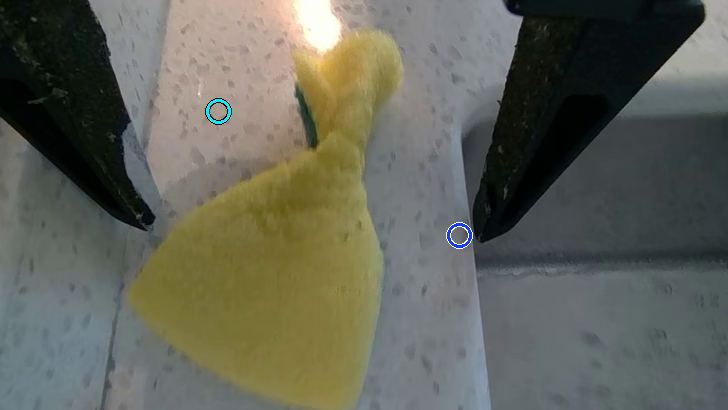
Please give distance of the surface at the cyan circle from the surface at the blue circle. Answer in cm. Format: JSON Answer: {"answer_cm": 9.1}
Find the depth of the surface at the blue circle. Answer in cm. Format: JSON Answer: {"answer_cm": 13.3}
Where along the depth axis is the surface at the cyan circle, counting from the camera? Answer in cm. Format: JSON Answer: {"answer_cm": 15.2}
